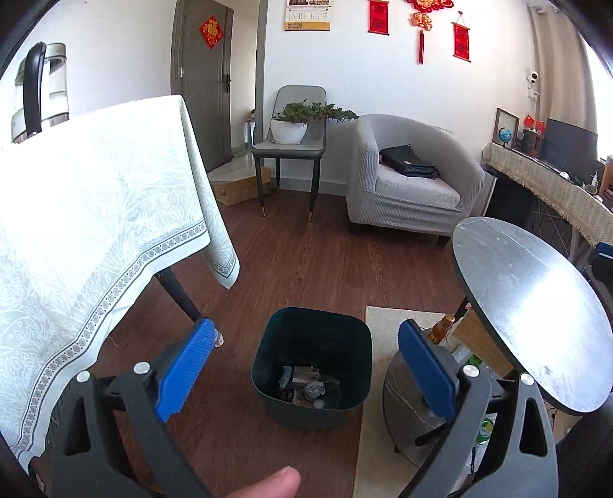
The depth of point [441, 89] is 44.4 inches.
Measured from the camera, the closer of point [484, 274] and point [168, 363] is point [168, 363].
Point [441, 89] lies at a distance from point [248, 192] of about 62.8 inches.
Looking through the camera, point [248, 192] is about 63.4 inches away.
